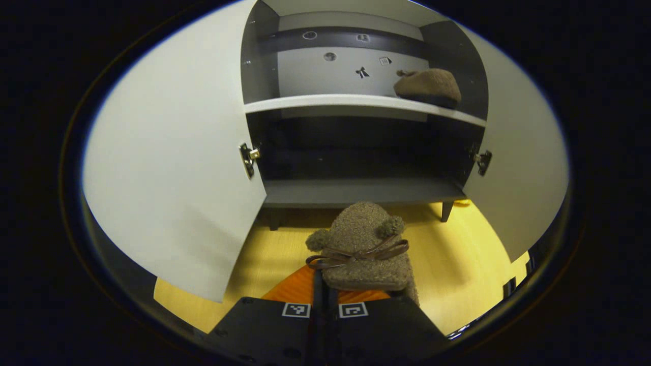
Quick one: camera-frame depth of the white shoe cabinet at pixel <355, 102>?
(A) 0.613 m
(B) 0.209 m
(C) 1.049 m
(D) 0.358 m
B

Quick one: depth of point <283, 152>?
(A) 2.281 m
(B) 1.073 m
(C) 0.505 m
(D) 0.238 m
C

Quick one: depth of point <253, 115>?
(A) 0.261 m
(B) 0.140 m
A

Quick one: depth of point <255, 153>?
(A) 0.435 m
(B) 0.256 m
B

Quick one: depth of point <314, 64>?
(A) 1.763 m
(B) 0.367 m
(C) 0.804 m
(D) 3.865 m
B

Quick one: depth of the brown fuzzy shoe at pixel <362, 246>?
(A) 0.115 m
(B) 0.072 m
A

